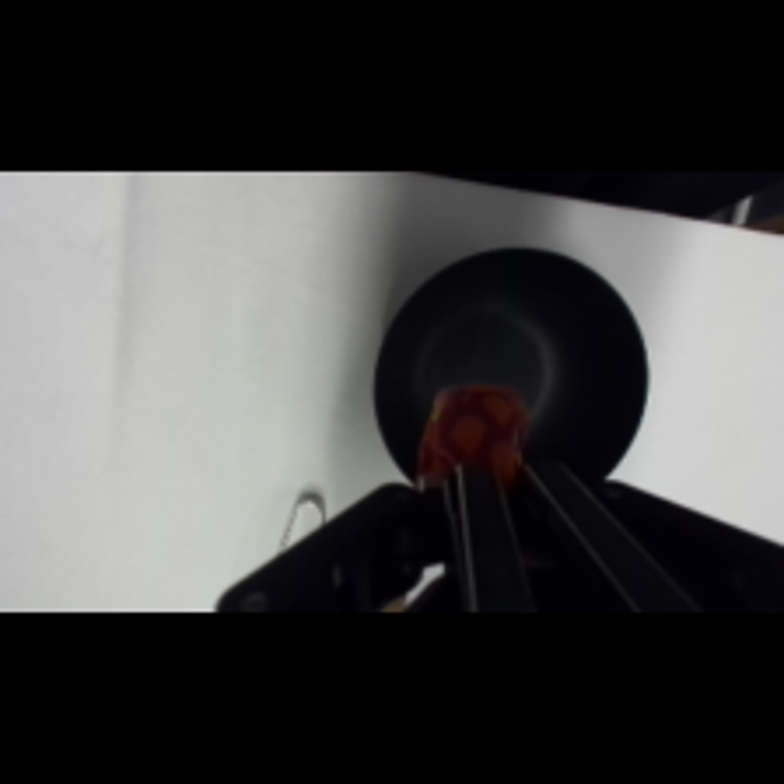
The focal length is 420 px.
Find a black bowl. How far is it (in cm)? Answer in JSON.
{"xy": [544, 327], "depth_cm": 31.4}
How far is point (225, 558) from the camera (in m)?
0.34
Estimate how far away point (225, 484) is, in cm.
33.3
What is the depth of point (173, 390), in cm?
31.8
